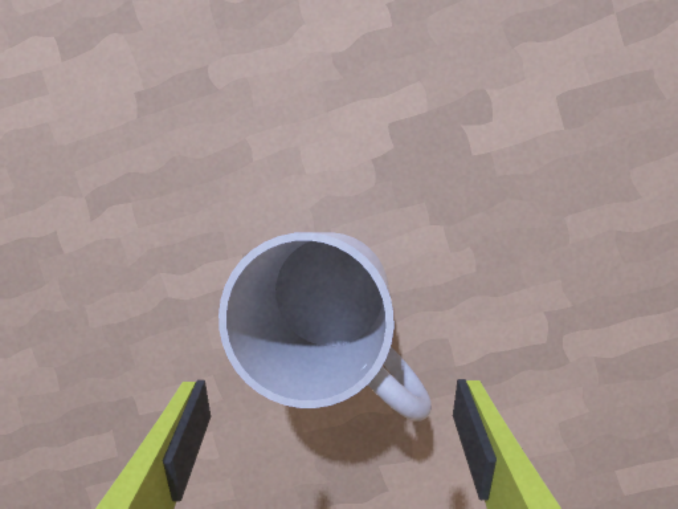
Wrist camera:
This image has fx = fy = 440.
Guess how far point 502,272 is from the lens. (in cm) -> ~24.6 cm
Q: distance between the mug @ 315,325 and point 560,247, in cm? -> ~14.3 cm
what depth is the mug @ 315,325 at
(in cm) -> ~25.3 cm
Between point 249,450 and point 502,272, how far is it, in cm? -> ~18.2 cm
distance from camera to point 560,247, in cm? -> ~24.2 cm
